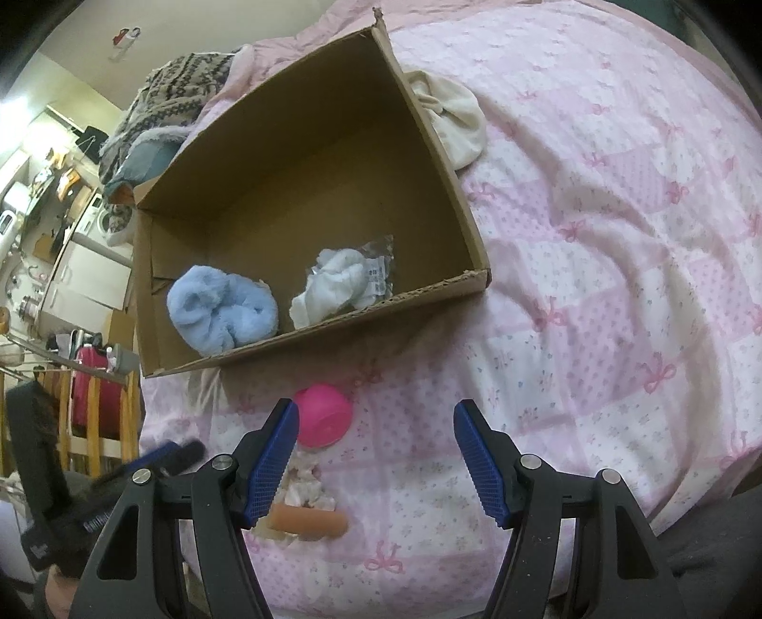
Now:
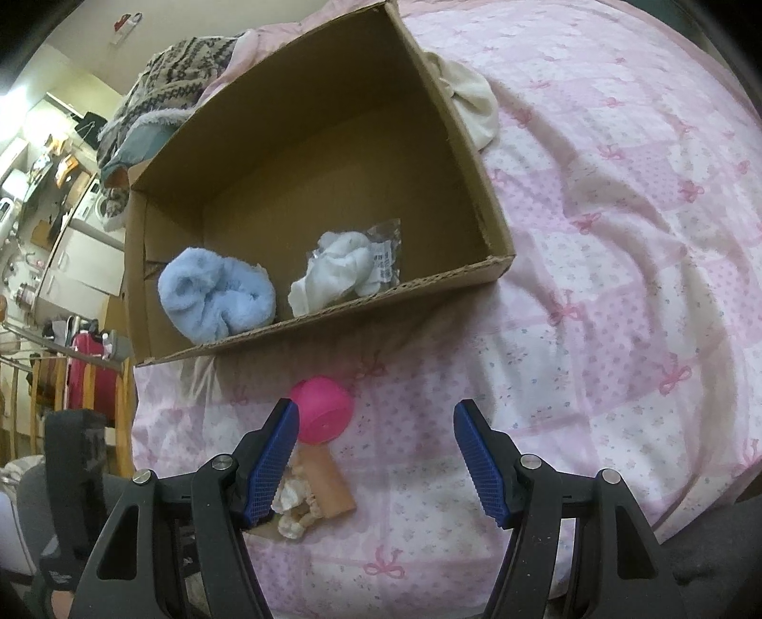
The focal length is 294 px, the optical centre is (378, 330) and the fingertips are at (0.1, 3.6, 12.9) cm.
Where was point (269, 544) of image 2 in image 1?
[273, 545]
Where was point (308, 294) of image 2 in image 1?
[308, 308]
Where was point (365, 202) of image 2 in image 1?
[360, 218]
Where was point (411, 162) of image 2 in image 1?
[403, 179]
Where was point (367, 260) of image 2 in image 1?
[362, 275]
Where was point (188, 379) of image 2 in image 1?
[195, 390]
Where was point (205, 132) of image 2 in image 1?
[207, 153]
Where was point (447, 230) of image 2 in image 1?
[437, 244]
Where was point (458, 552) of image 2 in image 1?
[453, 545]
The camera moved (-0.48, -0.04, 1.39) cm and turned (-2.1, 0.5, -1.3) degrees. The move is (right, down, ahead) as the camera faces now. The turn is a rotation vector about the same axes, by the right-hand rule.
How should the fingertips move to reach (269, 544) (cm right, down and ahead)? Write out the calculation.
In image 1: (273, 545)
Lens distortion: large, but it has little effect on this depth
Corrected for the turn = (273, 545) rotated by (2.1, -0.5, 1.3) degrees = (268, 527)
Shift in y = 527 − 544 = -17 px
Pixels from centre = 527 − 330 = 197 px
Depth = (focal length × move down − pixels from centre × move ahead) / shift = (294 × (-0.04) − 197 × 1.39) / (-17) = (-11.76 − 273.83) / (-17) = -285.59 / (-17) = 16.8 cm
Right of the camera ≈ -8.3 cm
Down from the camera ≈ 16.3 cm
Offset = (right, down, depth) − fingertips = (-8.3, 16.3, 16.8) − (0.1, 3.6, 12.9) = (-8.4, 12.7, 3.9) cm
If I closed now, would that point be between the fingertips? no
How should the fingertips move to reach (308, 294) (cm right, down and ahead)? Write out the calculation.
In image 1: (308, 308)
Lens distortion: small
Corrected for the turn = (308, 308) rotated by (2.1, -0.5, 1.3) degrees = (306, 295)
Shift in x = 306 − 308 = -2 px, too small to triangulate
Estimated depth ≈ 16.1 cm
Right of the camera = (x − centre x) × depth / focal length = (308 − 378) × 16.1 / 294 = -3.8 cm
Down from the camera = (y − centre y) × depth / focal length = (294 − 330) × 16.1 / 294 = -2.0 cm
Offset = (right, down, depth) − fingertips = (-3.8, -2.0, 16.1) − (0.1, 3.6, 12.9) = (-3.9, -5.6, 3.2) cm
If I closed now, would that point be between the fingertips? no
